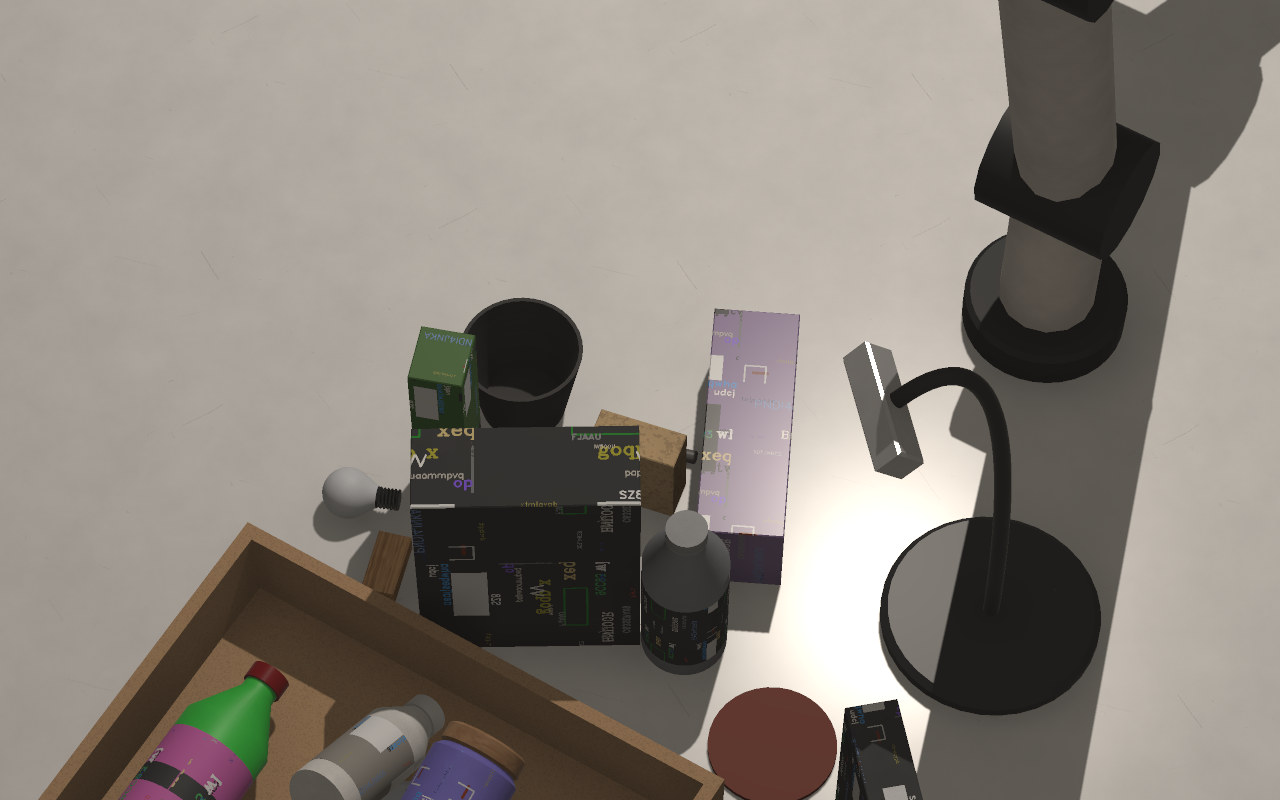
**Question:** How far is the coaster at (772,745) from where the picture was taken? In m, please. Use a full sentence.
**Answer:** The estimated depth of the coaster at (772,745) from the camera is 2.79 m.

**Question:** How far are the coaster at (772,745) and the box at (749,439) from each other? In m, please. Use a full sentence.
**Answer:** The actual distance between the coaster at (772,745) and the box at (749,439) is close to 0.23 m.

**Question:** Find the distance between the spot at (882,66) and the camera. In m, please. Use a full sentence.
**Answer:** Relative to the camera, the spot at (882,66) sits at a depth of 3.12 m.

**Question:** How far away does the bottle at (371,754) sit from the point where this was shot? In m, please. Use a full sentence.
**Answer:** Along the camera's viewing axis, the bottle at (371,754) is 2.70 m out.

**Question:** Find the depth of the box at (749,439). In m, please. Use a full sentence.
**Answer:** The box at (749,439) sits 2.85 m from the camera.

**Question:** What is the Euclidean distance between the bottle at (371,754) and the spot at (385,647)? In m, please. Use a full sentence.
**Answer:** The distance from the bottle at (371,754) to the spot at (385,647) is 0.14 m.

